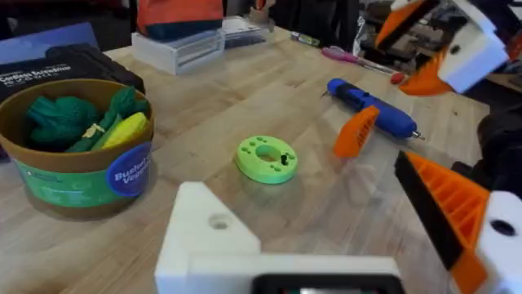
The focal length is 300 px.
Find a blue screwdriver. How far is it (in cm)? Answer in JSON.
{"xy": [394, 122], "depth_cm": 54.7}
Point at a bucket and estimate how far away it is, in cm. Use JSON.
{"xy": [84, 184], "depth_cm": 27.3}
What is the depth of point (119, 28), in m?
2.919
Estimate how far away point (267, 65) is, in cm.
73.0
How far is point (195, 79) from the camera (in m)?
0.603
